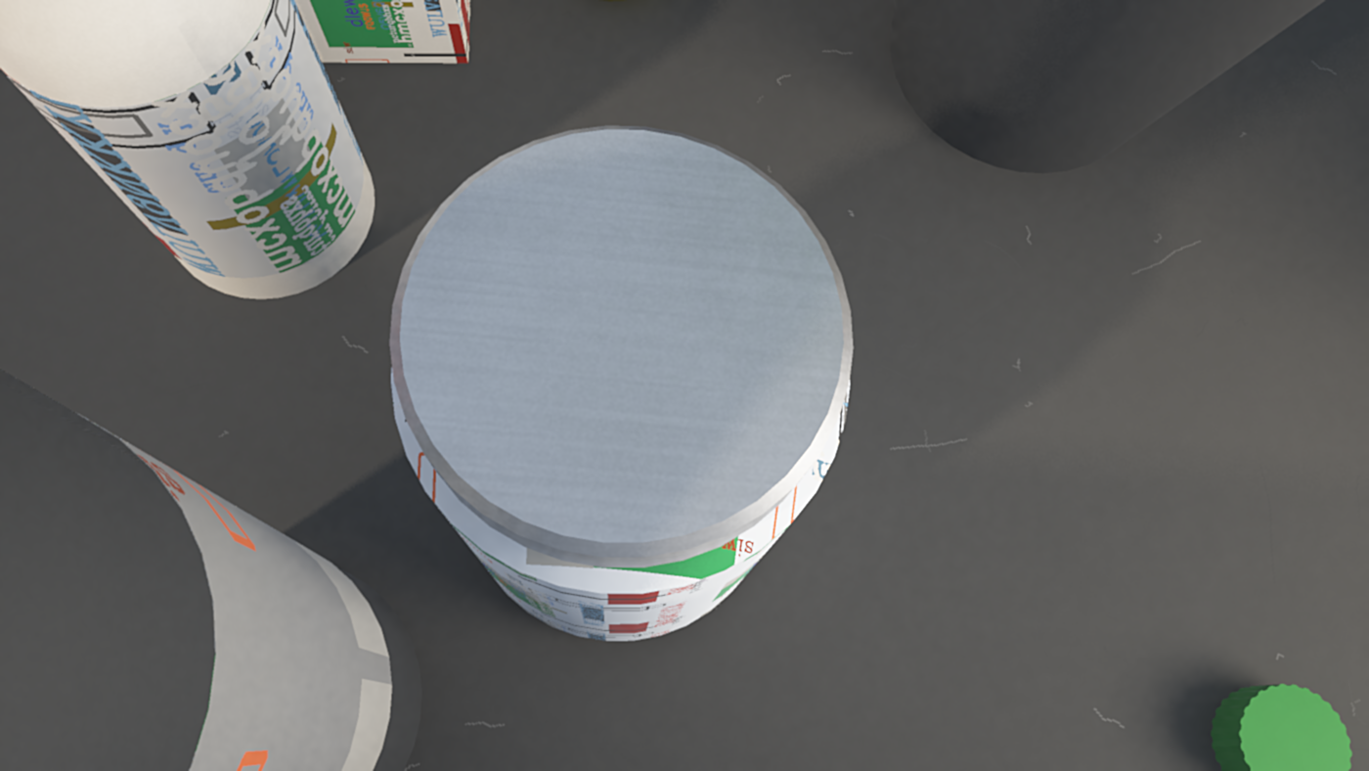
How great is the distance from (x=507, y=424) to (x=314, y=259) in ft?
0.51

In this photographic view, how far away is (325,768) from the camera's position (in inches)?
7.44

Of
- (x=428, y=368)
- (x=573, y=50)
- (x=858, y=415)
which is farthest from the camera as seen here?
(x=573, y=50)

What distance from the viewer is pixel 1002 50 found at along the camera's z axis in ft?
0.90

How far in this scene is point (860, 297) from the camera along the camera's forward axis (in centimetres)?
31.7

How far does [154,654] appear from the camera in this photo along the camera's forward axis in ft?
0.37

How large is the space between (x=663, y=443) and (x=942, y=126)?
0.675 ft

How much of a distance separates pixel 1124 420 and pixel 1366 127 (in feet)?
0.47

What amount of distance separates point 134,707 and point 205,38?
0.477ft

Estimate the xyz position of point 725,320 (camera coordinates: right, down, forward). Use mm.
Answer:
(7, -11, 174)

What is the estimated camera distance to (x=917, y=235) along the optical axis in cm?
32.5

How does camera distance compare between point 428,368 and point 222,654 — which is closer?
point 222,654

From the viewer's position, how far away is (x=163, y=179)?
9.36 inches

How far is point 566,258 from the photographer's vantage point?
17.5cm

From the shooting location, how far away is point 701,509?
163 mm

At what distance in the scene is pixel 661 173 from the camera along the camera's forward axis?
18.1 centimetres

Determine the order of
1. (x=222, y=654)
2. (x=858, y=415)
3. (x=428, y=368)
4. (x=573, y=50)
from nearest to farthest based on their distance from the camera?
(x=222, y=654)
(x=428, y=368)
(x=858, y=415)
(x=573, y=50)

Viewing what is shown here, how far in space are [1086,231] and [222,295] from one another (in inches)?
10.39

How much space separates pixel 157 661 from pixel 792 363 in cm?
10.1

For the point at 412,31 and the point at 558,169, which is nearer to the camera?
the point at 558,169

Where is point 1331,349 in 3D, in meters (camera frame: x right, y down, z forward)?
(0.200, -0.011, 0.322)

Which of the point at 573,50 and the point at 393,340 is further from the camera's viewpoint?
the point at 573,50

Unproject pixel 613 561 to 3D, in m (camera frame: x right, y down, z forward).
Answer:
(-0.011, 0.028, 0.166)
